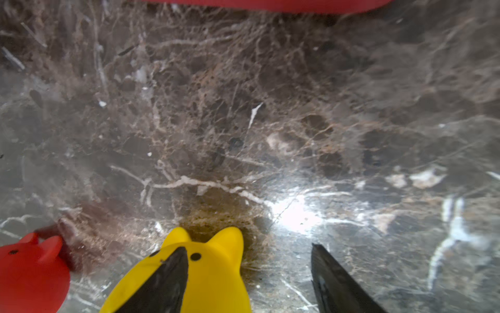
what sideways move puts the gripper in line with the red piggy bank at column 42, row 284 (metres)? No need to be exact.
0.27 m to the left or so.
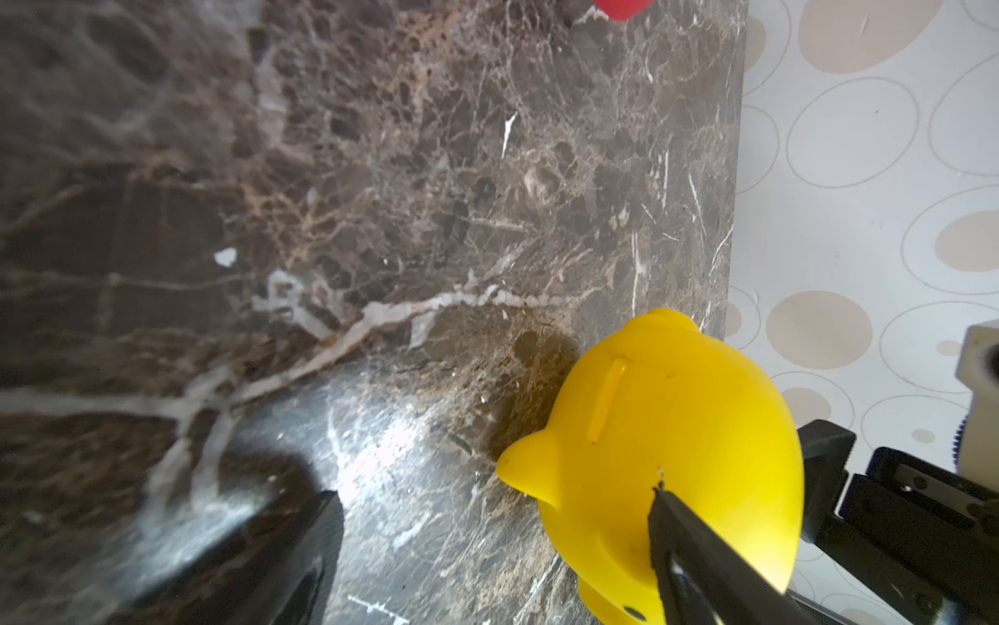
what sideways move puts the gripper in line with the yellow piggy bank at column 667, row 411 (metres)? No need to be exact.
0.06 m to the right or so.
